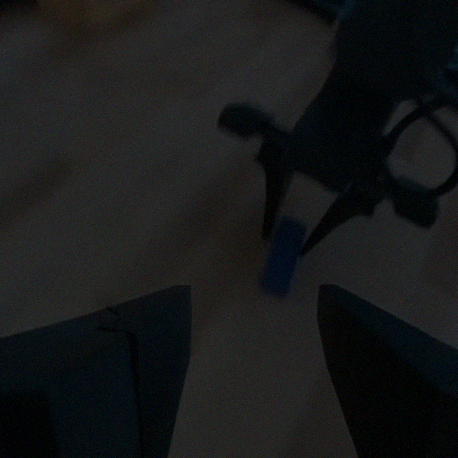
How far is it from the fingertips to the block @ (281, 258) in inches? The distance separating the block @ (281, 258) from the fingertips is 10.1 in.
